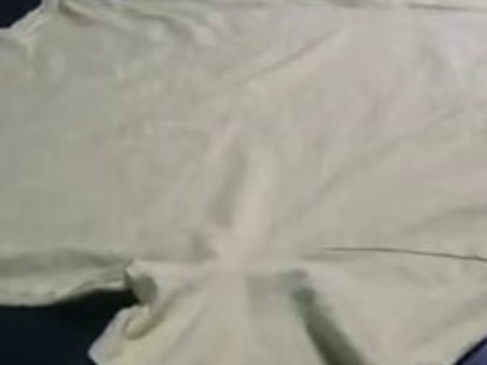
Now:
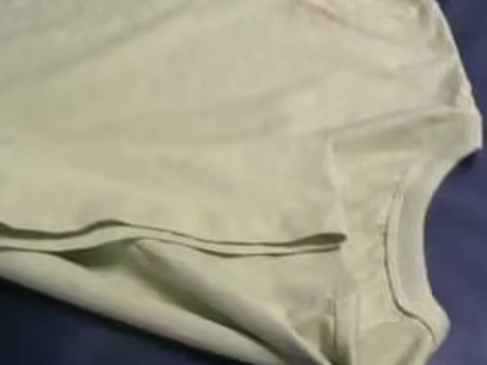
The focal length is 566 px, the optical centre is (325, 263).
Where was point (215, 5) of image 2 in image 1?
[261, 85]
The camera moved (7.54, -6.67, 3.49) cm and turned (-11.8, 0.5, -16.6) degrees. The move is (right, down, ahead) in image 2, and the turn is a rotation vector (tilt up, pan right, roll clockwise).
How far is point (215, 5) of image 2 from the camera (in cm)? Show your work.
Match in image 1: (261, 85)
Lens distortion: small
Without the rotation = (261, 85) rotated by (11.8, -0.5, 16.6) degrees = (326, -66)
Parallax in x = 326 − 215 = 111 px
Pixels from centre = 326 − 325 = 1 px
Depth = (focal length × move right − pixels from centre × move ahead) / parallax = (566 × 7.54 − 1 × 3.49) / 111 = (4267.64 − 3.49) / 111 = 4264.15 / 111 = 38.4 cm
